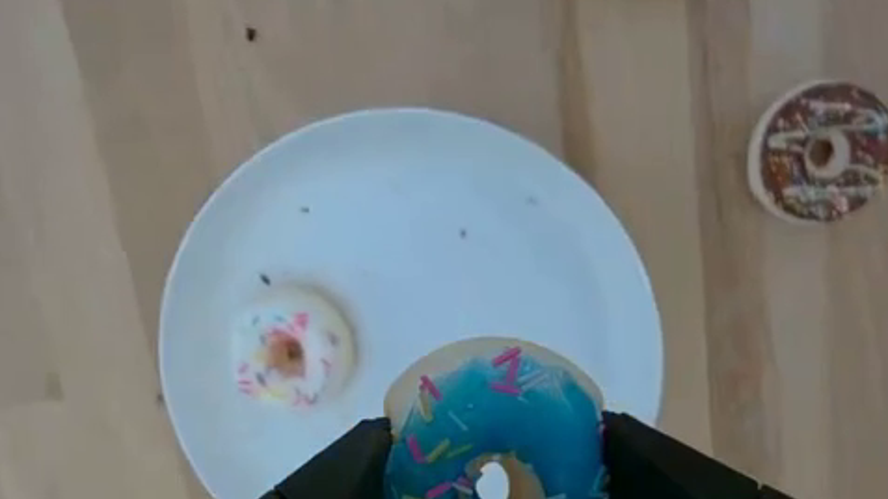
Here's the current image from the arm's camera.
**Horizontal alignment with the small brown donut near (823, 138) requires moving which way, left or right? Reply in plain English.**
With the gripper as reference, the small brown donut near (823, 138) sits to the right.

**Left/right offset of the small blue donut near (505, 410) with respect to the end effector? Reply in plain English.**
Measured left/right from the fingertips, the small blue donut near (505, 410) sits 0.1cm to the right.

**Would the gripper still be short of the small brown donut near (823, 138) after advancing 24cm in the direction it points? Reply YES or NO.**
NO

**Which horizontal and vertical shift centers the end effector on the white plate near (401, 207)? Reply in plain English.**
To aim the arm at the white plate, jog it 2.3cm to the left and 1.8cm up.

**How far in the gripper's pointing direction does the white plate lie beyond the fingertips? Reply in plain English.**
Ignoring sideways offset, the white plate is ahead of the fingertips along the gripper's pointing direction by 14.3cm.

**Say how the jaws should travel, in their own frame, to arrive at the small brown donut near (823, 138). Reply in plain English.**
The hand-frame displacement from the fingertips to the small brown donut near (823, 138) is 12.4cm to the right, 4.6cm up and 11.9cm forward.

